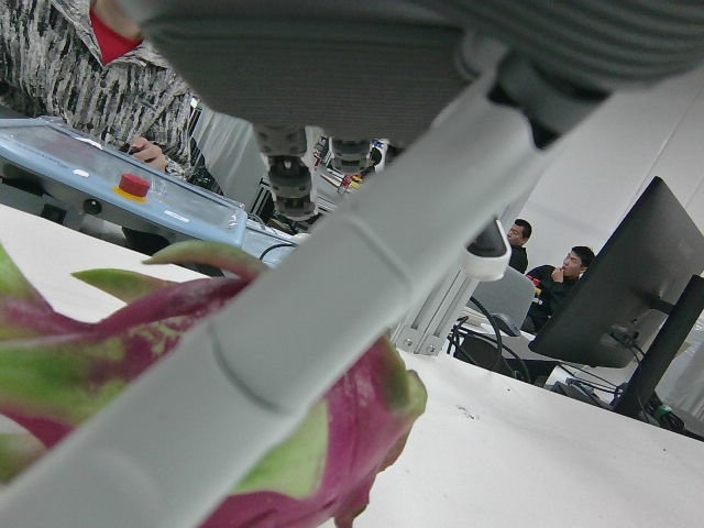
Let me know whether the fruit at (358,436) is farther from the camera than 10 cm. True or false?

True.

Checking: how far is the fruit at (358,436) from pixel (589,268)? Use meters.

Straight line: 0.733 m.

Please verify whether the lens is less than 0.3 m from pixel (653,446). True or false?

False.

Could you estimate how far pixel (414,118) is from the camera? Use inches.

Estimated at 3.7 in.

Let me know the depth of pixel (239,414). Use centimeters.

6.3 cm.

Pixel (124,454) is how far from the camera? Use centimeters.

Somewhere near 6.0 cm.

